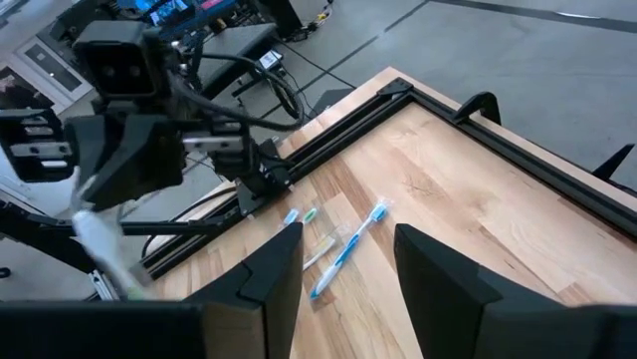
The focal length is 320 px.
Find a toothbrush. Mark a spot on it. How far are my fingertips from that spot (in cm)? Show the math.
Where the fingertips would meet: at (350, 235), depth ~ 10.9 cm
Toothbrush: at (379, 212), depth ~ 51.6 cm
Ahead = object depth - fingertip depth = 51.6 - 10.9 = 40.7 cm
Right of the fingertips ~ 8.7 cm
Down from the fingertips ~ 3.3 cm
Distance = sqrt(ahead**2 + right**2 + down**2) = sqrt(40.7**2 + 8.7**2 + 3.3**2) = 41.8 cm
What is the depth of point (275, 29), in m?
1.086
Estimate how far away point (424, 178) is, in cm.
52.6
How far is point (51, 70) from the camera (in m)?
4.577
